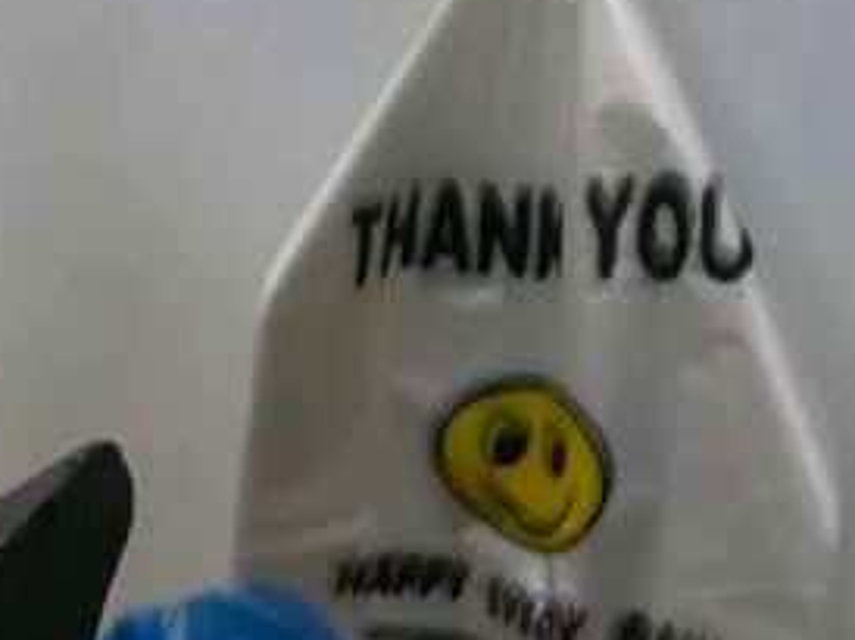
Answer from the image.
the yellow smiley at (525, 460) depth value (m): 0.512
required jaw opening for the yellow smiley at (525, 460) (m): 0.086
